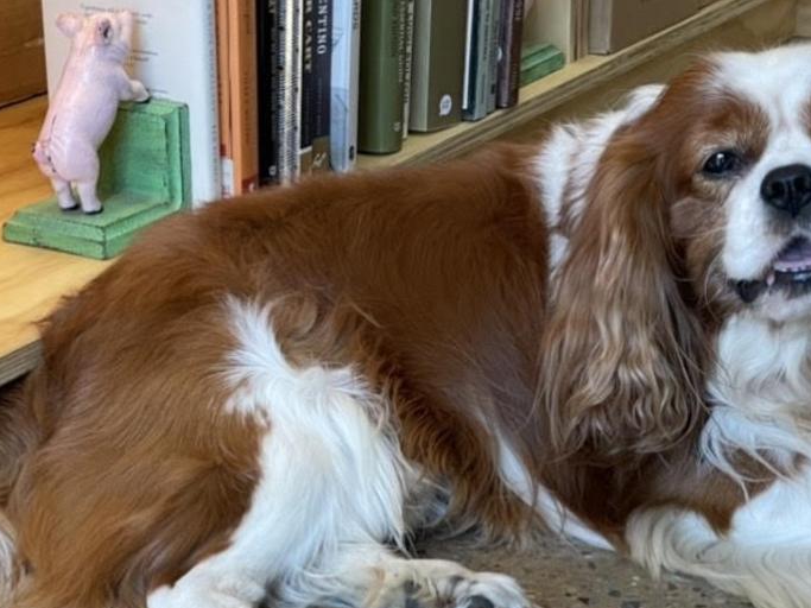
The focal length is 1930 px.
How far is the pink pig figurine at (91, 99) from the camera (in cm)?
240.4
